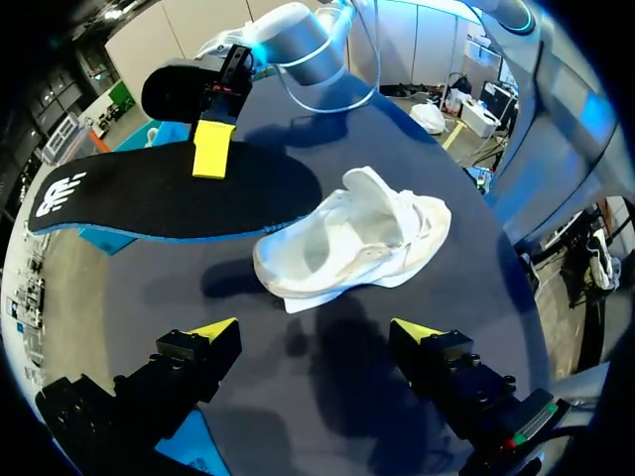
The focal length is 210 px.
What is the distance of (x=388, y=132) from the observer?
433 mm

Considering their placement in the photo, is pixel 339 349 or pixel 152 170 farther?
pixel 339 349

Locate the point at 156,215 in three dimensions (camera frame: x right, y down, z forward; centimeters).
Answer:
(-8.3, -1.4, 8.5)

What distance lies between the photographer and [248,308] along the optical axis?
29.9 centimetres

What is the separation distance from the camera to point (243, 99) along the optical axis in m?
0.159

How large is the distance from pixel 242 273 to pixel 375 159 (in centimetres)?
33.6

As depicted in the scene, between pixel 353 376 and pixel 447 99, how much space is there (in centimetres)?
255.1

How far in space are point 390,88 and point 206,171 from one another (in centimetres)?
258.8

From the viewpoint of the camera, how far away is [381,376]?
0.235 meters

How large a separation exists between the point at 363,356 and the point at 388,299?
0.288 feet

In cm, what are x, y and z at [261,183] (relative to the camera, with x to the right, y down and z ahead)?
(-3.6, -3.9, 13.3)

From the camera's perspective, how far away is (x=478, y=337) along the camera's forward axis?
8.98 inches

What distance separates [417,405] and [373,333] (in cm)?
13.6

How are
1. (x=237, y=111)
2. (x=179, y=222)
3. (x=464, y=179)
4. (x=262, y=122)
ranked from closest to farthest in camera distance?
1. (x=179, y=222)
2. (x=237, y=111)
3. (x=464, y=179)
4. (x=262, y=122)

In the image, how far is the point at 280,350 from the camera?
10.52 inches

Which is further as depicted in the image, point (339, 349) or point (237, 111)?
point (339, 349)

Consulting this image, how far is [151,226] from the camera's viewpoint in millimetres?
81

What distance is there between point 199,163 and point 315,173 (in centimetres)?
30.7

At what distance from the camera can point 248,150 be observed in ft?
0.468

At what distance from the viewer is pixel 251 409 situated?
0.229 m

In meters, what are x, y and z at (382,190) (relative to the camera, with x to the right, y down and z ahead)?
(0.054, -0.042, 0.161)

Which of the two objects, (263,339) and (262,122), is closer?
(263,339)

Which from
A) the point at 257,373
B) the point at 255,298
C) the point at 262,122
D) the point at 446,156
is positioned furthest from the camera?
the point at 262,122
